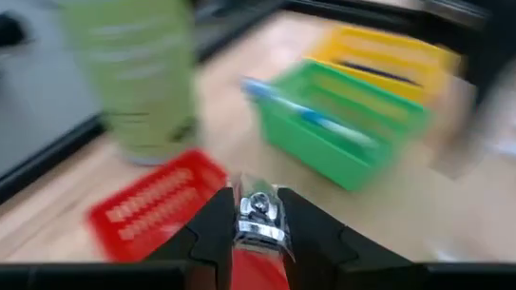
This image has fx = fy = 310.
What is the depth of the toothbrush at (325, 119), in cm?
34.2
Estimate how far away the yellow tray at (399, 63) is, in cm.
39.6
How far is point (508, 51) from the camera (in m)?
0.140
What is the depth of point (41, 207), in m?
0.320
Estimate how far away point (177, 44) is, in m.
0.274
